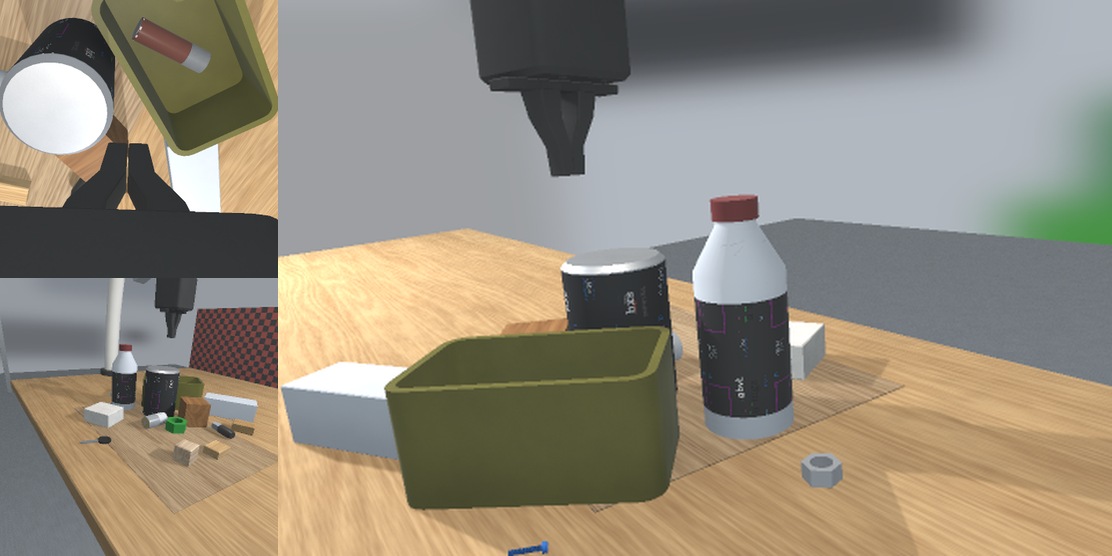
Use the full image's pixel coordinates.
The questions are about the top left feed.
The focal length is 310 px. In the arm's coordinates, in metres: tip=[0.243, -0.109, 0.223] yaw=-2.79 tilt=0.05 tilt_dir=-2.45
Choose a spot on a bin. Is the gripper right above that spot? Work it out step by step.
Bin: pixel (201, 18)
Where the gripper would land: (122, 45)
Offset right in the image ≈ 0.069 m
Offset up in the image ≈ 0.027 m
Image right, in the arm's axes = (cos(yaw), sin(yaw)) = (cos(-2.79), sin(-2.79)) = (-0.939, -0.344)
Image up, in the arm's axes = (-sin(yaw), cos(yaw)) = (0.344, -0.939)
Move = offset right × image right + offset up × image up = 0.069 × (-0.939, -0.344) + 0.027 × (0.344, -0.939) = (-0.056, -0.049) m
New position = tip + move = (0.243, -0.109) + (-0.056, -0.049) = (0.187, -0.158) m
Distance to move = √((-0.056)² + (-0.049)²) = 0.074 m
Lined up (within 0.02 m)? 0.074 ≥ 0.02, so no
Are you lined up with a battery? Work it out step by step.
Battery: pixel (171, 45)
Where the gripper would land: (122, 45)
Offset right in the image ≈ 0.041 m
Offset up in the image ≈ 0.007 m
Image right, in the arm's axes = (cos(yaw), sin(yaw)) = (cos(-2.79), sin(-2.79)) = (-0.939, -0.344)
Image up, in the arm's axes = (-sin(yaw), cos(yaw)) = (0.344, -0.939)
Move = offset right × image right + offset up × image up = 0.041 × (-0.939, -0.344) + 0.007 × (0.344, -0.939) = (-0.036, -0.021) m
New position = tip + move = (0.243, -0.109) + (-0.036, -0.021) = (0.207, -0.130) m
Distance to move = √((-0.036)² + (-0.021)²) = 0.042 m
Lined up (within 0.02 m)? 0.042 ≥ 0.02, so no
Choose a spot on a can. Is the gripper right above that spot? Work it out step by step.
Can: pixel (61, 89)
Where the gripper would land: (122, 45)
Offset right in the image ≈ -0.039 m
Offset up in the image ≈ 0.004 m
Image right, in the arm's axes = (cos(yaw), sin(yaw)) = (cos(-2.79), sin(-2.79)) = (-0.939, -0.344)
Image up, in the arm's axes = (-sin(yaw), cos(yaw)) = (0.344, -0.939)
Move = offset right × image right + offset up × image up = -0.039 × (-0.939, -0.344) + 0.004 × (0.344, -0.939) = (0.038, 0.010) m
New position = tip + move = (0.243, -0.109) + (0.038, 0.010) = (0.281, -0.099) m
Distance to move = √(0.038² + 0.010²) = 0.039 m
Lined up (within 0.02 m)? 0.039 ≥ 0.02, so no
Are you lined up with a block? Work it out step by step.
Block: pixel (196, 179)
Where the gripper would land: (122, 45)
Offset right in the image ≈ 0.077 m
Offset up in the image ≈ -0.124 m
Image right, in the arm's axes = (cos(yaw), sin(yaw)) = (cos(-2.79), sin(-2.79)) = (-0.939, -0.344)
Image up, in the arm's axes = (-sin(yaw), cos(yaw)) = (0.344, -0.939)
Move = offset right × image right + offset up × image up = 0.077 × (-0.939, -0.344) + (-0.124) × (0.344, -0.939) = (-0.115, 0.090) m
New position = tip + move = (0.243, -0.109) + (-0.115, 0.090) = (0.128, -0.019) m
Distance to move = √((-0.115)² + 0.090²) = 0.146 m
Lined up (within 0.02 m)? 0.146 ≥ 0.02, so no
